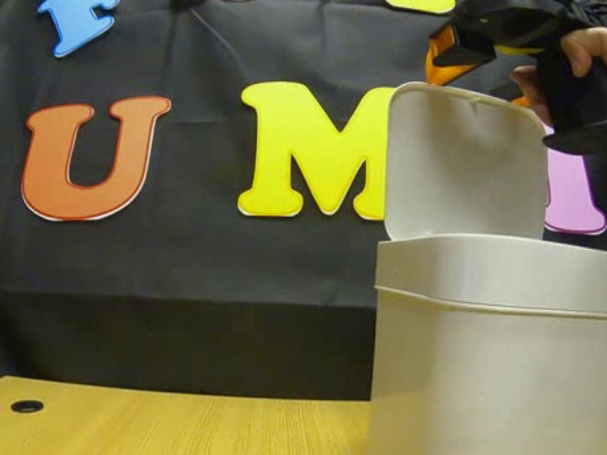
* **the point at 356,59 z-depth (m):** 0.801
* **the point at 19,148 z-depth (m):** 0.705
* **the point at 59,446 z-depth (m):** 0.356
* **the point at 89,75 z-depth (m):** 0.764
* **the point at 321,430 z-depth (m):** 0.489
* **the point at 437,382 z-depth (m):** 0.230
